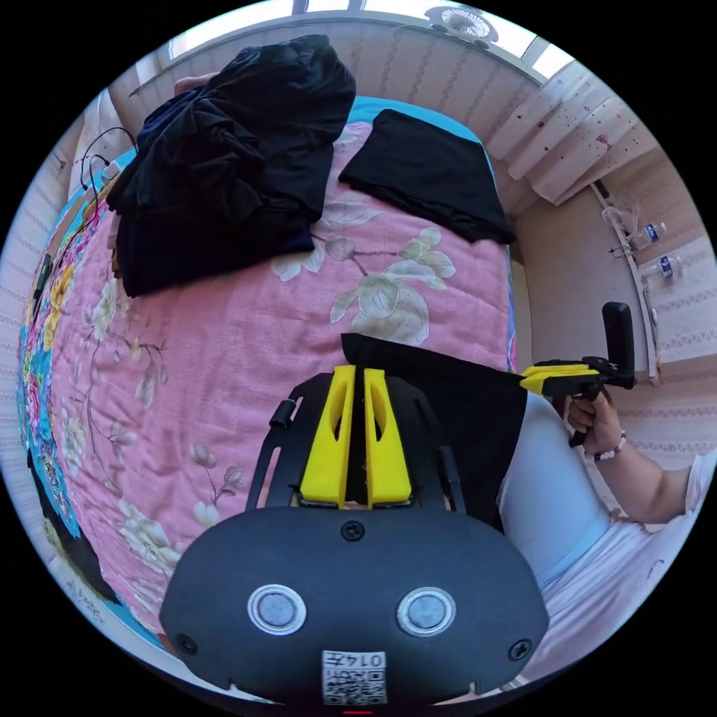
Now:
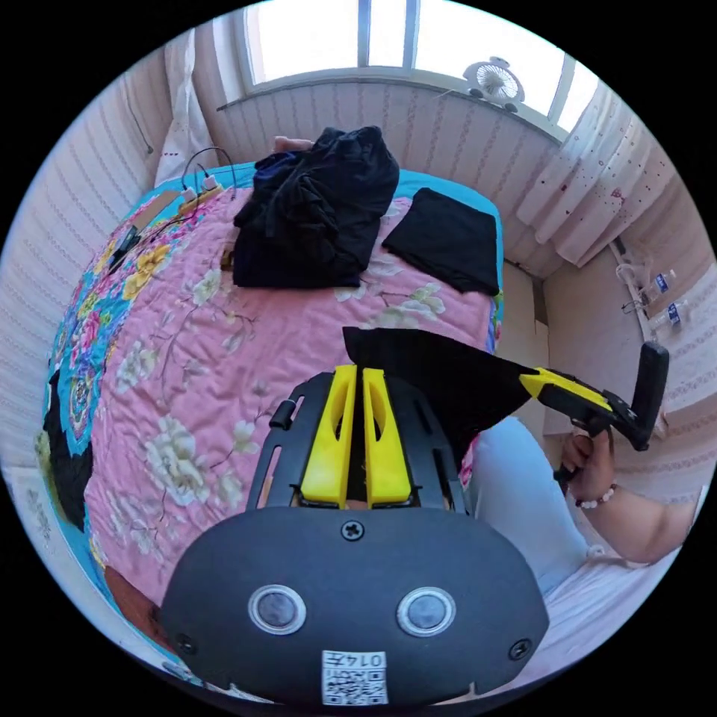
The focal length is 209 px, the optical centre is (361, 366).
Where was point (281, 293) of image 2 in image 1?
[191, 290]
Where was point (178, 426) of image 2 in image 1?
[138, 512]
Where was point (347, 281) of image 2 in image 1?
[292, 243]
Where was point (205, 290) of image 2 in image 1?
[104, 315]
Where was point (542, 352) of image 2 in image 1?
[522, 296]
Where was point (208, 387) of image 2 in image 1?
[142, 461]
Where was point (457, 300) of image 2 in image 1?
[467, 254]
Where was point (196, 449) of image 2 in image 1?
[169, 537]
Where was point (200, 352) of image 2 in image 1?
[117, 411]
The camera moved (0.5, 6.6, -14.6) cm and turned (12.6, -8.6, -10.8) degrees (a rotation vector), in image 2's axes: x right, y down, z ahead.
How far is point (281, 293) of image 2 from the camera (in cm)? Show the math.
Same point in image 1: (191, 290)
Lens distortion: too large to triangulate
Estimated depth ≈ 37.4 cm
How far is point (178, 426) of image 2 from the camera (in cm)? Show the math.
Same point in image 1: (138, 512)
Lens distortion: too large to triangulate
Estimated depth ≈ 29.4 cm
